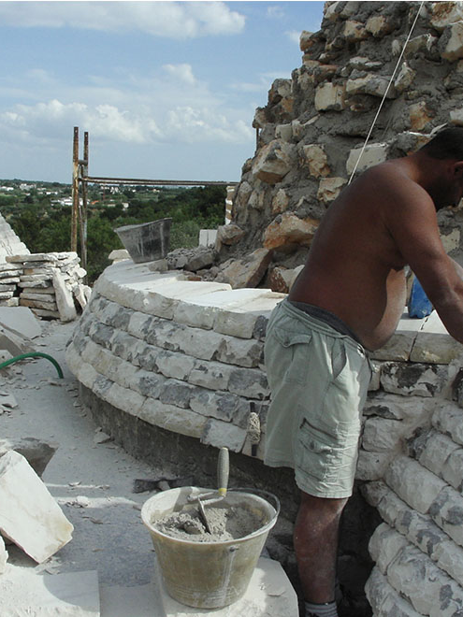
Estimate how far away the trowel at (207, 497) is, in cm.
303.5
